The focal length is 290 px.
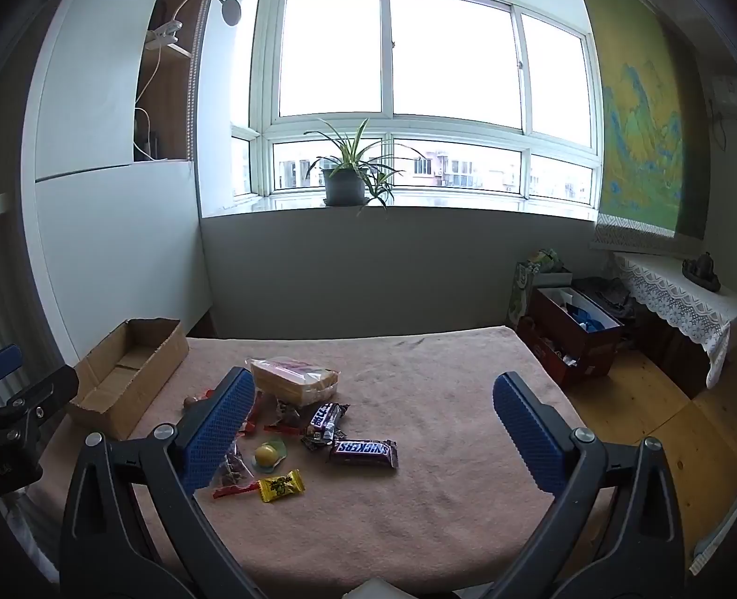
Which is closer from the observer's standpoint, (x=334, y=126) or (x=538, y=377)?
(x=538, y=377)

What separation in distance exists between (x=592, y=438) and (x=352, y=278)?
90.8 centimetres

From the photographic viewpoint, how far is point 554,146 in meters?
1.42

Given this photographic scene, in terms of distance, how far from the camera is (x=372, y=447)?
11.42 inches

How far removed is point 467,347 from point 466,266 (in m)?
0.53

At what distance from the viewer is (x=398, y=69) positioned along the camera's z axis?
49.65 inches

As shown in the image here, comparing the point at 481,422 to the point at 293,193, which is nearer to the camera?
the point at 481,422

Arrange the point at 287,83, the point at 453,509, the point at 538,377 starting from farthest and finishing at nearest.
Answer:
the point at 287,83 → the point at 538,377 → the point at 453,509

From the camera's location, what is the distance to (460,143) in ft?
4.74

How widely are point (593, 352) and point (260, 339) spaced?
1.12 m

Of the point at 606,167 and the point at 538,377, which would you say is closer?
the point at 538,377

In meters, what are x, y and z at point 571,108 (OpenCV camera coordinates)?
(1.429, -1.328, 1.311)

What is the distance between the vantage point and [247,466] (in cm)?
27.2

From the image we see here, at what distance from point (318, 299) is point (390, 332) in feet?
0.92

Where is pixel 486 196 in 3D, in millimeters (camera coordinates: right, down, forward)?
(688, -598, 1508)

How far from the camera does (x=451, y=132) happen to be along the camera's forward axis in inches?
55.34

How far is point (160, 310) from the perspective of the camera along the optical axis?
25.12 inches

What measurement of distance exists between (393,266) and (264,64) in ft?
4.63

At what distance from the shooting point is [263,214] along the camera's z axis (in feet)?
2.79

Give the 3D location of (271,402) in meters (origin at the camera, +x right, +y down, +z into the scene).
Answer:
(-0.136, 0.147, 0.375)

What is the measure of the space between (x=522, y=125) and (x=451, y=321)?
4.583ft

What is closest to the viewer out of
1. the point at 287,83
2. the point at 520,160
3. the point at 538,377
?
the point at 538,377

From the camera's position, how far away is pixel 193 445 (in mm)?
65
